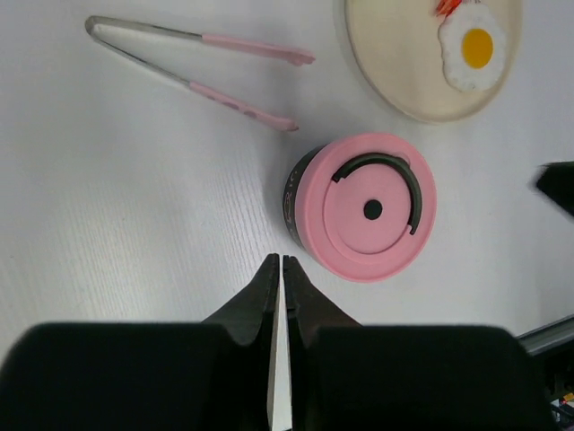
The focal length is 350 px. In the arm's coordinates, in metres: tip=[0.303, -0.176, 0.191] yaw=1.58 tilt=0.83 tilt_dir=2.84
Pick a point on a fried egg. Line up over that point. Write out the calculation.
Fried egg: at (473, 40)
Where the gripper would land: (224, 222)
Gap right in the image ≈ 0.257 m
Gap up in the image ≈ 0.189 m
Image right, in the arm's axes = (cos(yaw), sin(yaw)) = (cos(1.58), sin(1.58)) = (-0.009, 1.000)
Image up, in the arm's axes = (-sin(yaw), cos(yaw)) = (-1.000, -0.009)
Move = gap right · image right + gap up · image up = 0.257 · (-0.009, 1.000) + 0.189 · (-1.000, -0.009) = (-0.191, 0.255) m
Target = tip + move = (0.303, -0.176) + (-0.191, 0.255) = (0.112, 0.079) m
Distance to move = √((-0.191)² + 0.255²) = 0.319 m
Lined up already (within 0.02 m)? 0.319 ≥ 0.02, so no
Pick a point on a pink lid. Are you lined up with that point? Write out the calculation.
Pink lid: at (355, 220)
Where the gripper would land: (224, 222)
Gap right in the image ≈ 0.094 m
Gap up in the image ≈ 0.007 m
Image right, in the arm's axes = (cos(yaw), sin(yaw)) = (cos(1.58), sin(1.58)) = (-0.009, 1.000)
Image up, in the arm's axes = (-sin(yaw), cos(yaw)) = (-1.000, -0.009)
Move = gap right · image right + gap up · image up = 0.094 · (-0.009, 1.000) + 0.007 · (-1.000, -0.009) = (-0.008, 0.094) m
Target = tip + move = (0.303, -0.176) + (-0.008, 0.094) = (0.295, -0.082) m
Distance to move = √((-0.008)² + 0.094²) = 0.094 m
Lined up (within 0.02 m)? 0.094 ≥ 0.02, so no
